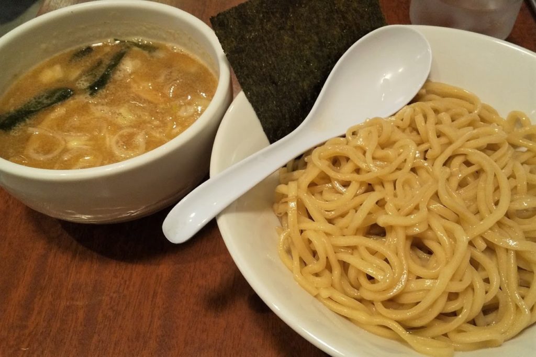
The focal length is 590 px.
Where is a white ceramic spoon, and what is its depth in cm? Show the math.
Location: (330, 117)
Endpoints: (166, 235), (424, 40)
Span in the image = √((424 − 166)² + (235 − 40)²) = 323 px
Physical span ≈ 18.8 cm
Depth = focal length × physical span ÷ span in the image = 590 × 18.8 ÷ 323 = 34.3 cm
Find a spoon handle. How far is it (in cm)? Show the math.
Location: (228, 187)
Endpoints: (164, 232), (313, 138)
Span in the image = √((313 − 164)² + (232 − 138)²) = 176 px
Physical span ≈ 8.3 cm
Depth = focal length × physical span ÷ span in the image = 590 × 8.3 ÷ 176 = 27.8 cm
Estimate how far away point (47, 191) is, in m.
0.273
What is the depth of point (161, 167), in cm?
27.9
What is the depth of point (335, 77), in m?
0.344
